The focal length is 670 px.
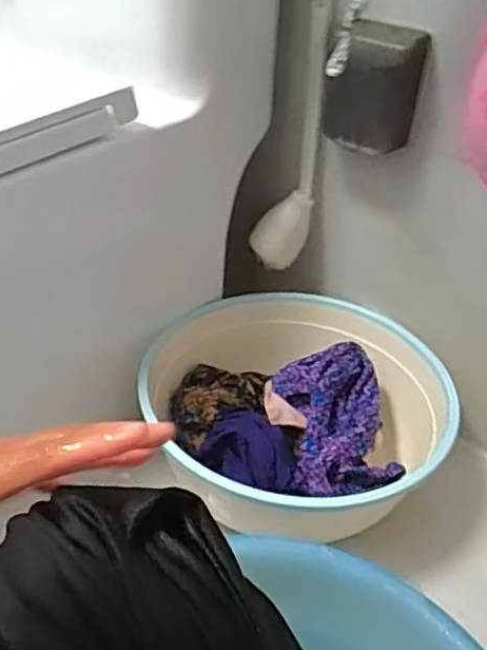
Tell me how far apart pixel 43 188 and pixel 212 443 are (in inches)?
14.18

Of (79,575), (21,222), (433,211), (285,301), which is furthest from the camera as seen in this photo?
(285,301)

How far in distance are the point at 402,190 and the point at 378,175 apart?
0.109 ft

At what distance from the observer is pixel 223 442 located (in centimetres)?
79.6

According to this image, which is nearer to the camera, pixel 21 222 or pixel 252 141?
pixel 21 222

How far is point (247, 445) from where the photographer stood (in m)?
0.79

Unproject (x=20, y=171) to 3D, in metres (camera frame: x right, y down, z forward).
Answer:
(-0.203, -0.138, 0.594)

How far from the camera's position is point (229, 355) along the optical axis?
0.93 meters

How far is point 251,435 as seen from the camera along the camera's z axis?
0.80m

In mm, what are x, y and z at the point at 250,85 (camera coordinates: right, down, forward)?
(6, -301, 860)

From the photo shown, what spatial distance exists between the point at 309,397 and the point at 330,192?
0.26 metres

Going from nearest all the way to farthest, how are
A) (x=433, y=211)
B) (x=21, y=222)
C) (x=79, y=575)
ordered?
1. (x=79, y=575)
2. (x=21, y=222)
3. (x=433, y=211)

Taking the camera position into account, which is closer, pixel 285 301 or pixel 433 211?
pixel 433 211

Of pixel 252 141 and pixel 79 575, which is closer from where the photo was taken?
pixel 79 575

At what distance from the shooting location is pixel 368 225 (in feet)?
2.81

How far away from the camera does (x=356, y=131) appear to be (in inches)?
30.02

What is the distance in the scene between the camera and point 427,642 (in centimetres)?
54.2

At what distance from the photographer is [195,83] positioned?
0.74m

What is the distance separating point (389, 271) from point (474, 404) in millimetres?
202

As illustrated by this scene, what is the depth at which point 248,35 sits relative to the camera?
831 millimetres

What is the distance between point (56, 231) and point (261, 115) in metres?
0.34

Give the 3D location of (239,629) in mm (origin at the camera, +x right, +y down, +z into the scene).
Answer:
(-2, 139, 299)

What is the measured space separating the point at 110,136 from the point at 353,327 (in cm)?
41.6
